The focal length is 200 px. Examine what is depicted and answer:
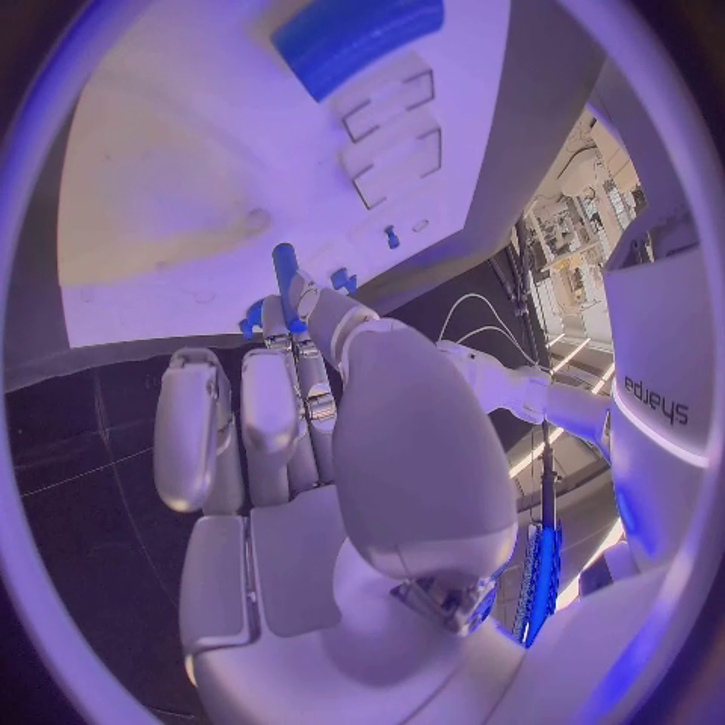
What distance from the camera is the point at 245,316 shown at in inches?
11.07

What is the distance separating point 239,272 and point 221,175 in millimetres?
107

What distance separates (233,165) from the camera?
0.09 metres

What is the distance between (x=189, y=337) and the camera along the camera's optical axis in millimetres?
245

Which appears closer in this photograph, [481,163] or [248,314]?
[481,163]

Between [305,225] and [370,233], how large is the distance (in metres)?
0.08

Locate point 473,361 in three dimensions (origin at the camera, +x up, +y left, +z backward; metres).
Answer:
(-0.001, -0.252, -0.395)

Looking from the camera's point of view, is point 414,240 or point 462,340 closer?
point 414,240

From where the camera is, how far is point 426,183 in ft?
0.55

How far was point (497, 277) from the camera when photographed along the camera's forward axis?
61.7cm

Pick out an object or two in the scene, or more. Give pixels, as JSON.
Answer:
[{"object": "small blue peg", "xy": [284, 268]}]

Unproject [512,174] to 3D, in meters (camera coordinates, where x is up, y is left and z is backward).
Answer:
(0.209, -0.219, -0.187)

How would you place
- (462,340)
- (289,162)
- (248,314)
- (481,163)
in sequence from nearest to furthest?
(289,162) < (481,163) < (248,314) < (462,340)

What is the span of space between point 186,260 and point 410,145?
18.9 cm

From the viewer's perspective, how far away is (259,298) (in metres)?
0.25

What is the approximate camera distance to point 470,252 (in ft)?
1.50

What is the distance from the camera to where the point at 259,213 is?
132 mm

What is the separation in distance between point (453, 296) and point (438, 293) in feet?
0.18
